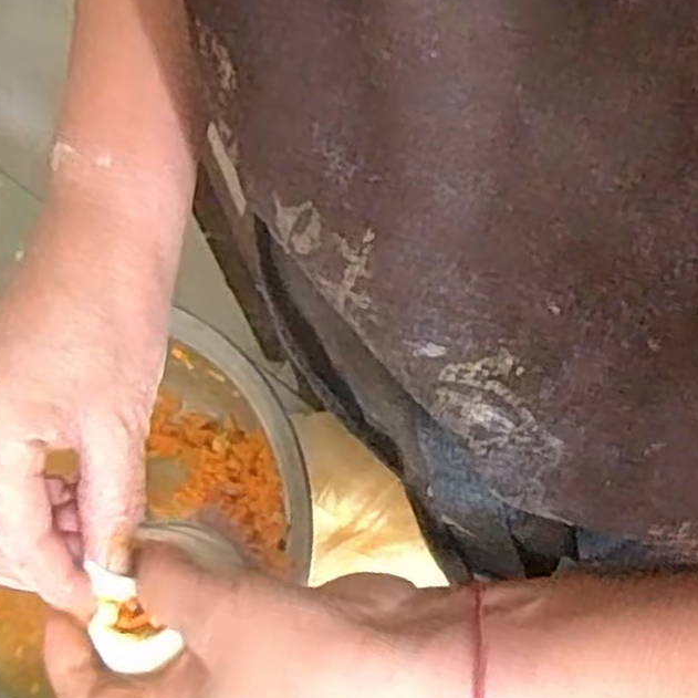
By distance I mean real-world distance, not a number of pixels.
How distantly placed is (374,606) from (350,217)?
11.8 centimetres

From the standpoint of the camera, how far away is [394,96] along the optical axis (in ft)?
0.658

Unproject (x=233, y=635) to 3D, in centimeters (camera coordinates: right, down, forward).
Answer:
(-3.5, 8.7, 25.4)

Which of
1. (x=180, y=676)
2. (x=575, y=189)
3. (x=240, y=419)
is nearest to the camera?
(x=575, y=189)

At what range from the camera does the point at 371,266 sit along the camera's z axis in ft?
0.734

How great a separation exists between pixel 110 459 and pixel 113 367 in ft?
0.100

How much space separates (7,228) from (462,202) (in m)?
0.449

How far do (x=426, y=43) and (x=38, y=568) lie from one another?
19.8 centimetres

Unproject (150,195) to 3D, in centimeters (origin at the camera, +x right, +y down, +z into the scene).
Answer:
(-6.4, -4.9, 30.8)

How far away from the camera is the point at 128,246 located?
0.299 m

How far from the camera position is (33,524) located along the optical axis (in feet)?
0.897

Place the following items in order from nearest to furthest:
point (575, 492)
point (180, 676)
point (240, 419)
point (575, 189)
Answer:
point (575, 189), point (575, 492), point (180, 676), point (240, 419)

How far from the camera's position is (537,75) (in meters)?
0.179

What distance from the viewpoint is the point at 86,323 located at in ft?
0.930

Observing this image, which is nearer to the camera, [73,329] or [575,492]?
[575,492]

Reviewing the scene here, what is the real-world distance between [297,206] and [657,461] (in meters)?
0.114

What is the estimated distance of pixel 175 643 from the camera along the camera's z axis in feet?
0.936

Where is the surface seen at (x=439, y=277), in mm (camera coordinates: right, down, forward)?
(23, -17, 213)

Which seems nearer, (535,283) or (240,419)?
(535,283)

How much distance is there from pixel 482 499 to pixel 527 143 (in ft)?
0.508

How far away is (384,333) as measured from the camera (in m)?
0.232

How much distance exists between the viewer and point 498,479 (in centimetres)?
23.3

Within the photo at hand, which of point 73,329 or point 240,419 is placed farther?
point 240,419
